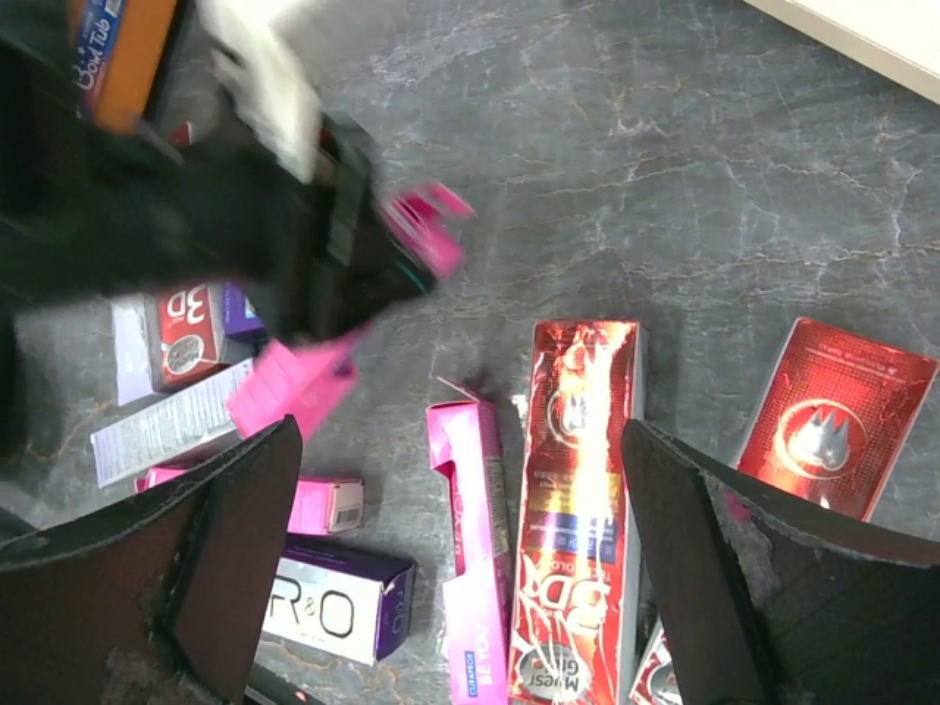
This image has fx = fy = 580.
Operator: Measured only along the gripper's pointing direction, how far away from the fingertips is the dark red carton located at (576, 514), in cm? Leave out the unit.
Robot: 4.5
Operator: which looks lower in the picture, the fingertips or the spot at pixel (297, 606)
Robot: the spot at pixel (297, 606)
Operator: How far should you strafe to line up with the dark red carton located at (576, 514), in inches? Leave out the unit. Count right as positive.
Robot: 2.3
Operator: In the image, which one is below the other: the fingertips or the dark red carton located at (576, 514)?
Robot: the dark red carton located at (576, 514)
